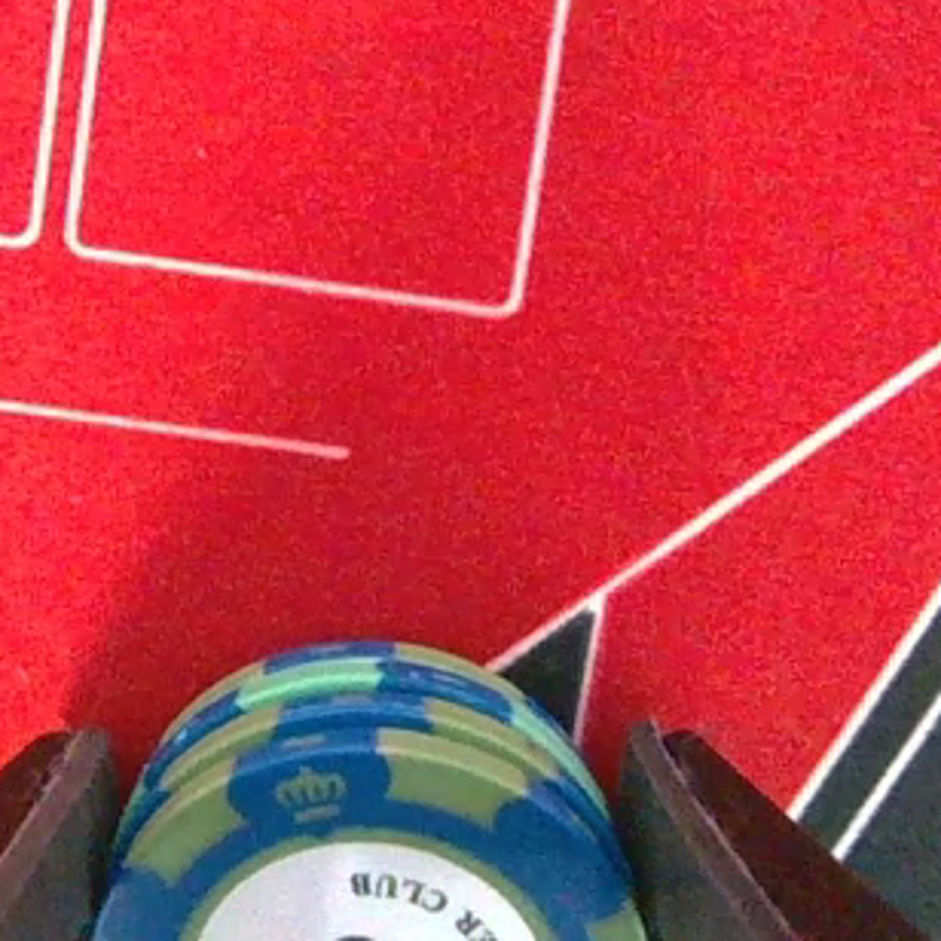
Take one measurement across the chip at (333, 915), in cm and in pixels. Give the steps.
True span ≈ 3.7 cm
Edges: (99, 915), (637, 915)
Span in pixels = 637 - 99 = 538 px
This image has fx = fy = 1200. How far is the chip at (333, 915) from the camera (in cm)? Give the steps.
Distance from the camera = focal length * true span / span in pixels = 1200 * 3.7 / 538 = 8.3 cm
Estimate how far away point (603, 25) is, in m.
0.09
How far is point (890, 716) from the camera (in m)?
0.10
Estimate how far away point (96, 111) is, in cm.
9.0
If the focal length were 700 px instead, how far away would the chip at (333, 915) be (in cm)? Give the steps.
Distance from the camera = focal length * true span / span in pixels = 700 * 3.7 / 538 = 4.8 cm
